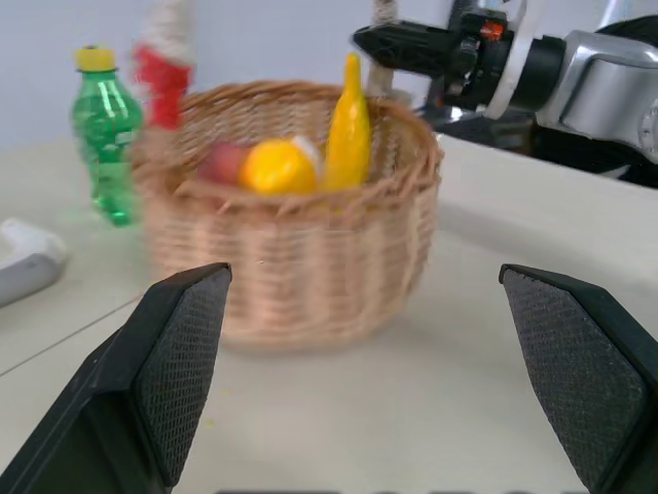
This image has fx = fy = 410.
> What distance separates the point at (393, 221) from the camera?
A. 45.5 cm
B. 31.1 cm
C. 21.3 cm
C
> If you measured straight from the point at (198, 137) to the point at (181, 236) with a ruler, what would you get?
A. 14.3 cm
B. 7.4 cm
A
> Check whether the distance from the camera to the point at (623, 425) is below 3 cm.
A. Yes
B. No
B
